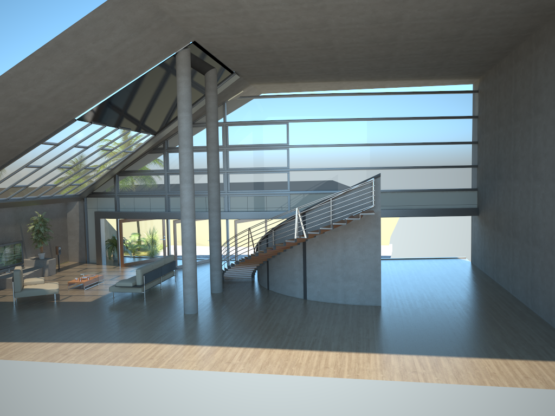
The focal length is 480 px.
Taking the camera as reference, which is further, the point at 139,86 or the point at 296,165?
the point at 296,165

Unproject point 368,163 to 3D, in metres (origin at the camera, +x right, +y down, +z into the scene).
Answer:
(3.49, -1.69, 18.39)

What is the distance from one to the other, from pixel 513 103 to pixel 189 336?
11091mm

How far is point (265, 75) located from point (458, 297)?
954cm

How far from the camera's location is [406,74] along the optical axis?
55.6 ft

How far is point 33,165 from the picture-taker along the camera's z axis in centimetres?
1442

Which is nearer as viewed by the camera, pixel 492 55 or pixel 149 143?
pixel 492 55

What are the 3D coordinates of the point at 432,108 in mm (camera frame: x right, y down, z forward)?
(5885, -3803, 18281)

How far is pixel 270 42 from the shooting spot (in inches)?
497

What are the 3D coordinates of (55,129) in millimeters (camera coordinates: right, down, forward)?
(-5973, -2117, 12903)

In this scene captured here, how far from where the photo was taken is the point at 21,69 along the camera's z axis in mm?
9482

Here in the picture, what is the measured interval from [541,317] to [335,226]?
5514mm

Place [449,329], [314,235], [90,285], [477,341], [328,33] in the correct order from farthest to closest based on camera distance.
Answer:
[90,285]
[314,235]
[328,33]
[449,329]
[477,341]

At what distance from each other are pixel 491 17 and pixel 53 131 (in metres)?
11.3

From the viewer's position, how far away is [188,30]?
11480 mm

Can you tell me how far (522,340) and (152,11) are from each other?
10446 millimetres

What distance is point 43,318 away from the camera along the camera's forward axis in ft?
41.3

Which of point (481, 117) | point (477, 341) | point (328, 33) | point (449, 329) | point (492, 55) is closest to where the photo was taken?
point (477, 341)

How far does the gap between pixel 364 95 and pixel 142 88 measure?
8.70 meters

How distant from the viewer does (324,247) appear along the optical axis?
13.6m

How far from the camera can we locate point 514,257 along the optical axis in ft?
45.8

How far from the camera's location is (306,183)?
18.5 m
